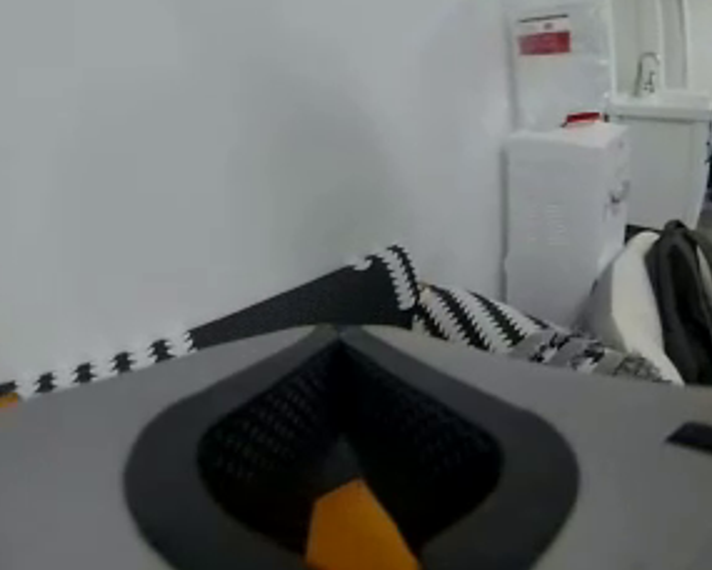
> Report the depth value at pixel x=153, y=68. (Unit: m) Leave out the unit.
0.436
> Report the depth value at pixel x=485, y=321. (Unit: m) Leave out the unit.
0.749
> Report the depth value at pixel x=423, y=171. (Unit: m) Leave out the unit.
0.849
